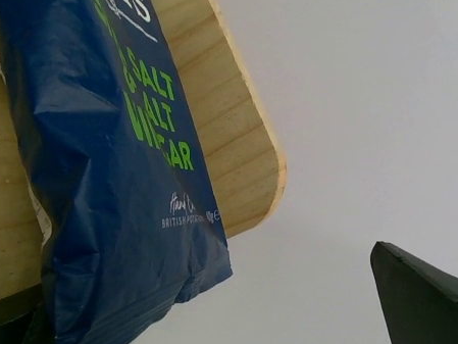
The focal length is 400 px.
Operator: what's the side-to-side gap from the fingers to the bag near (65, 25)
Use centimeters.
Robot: left: 4.8 cm
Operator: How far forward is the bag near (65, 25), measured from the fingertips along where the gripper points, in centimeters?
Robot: about 1.6 cm
